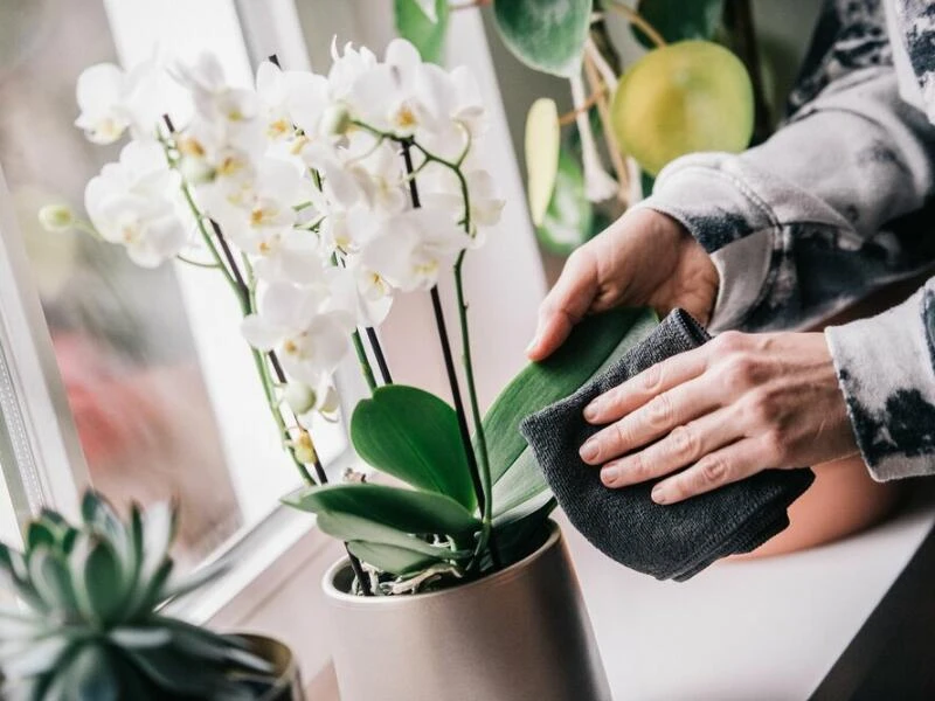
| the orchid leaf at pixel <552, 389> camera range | 122.8 cm |
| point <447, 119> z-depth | 103.4 cm |
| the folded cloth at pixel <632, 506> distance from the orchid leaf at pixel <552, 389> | 10.3 cm |
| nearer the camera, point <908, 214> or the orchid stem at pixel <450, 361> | the orchid stem at pixel <450, 361> |
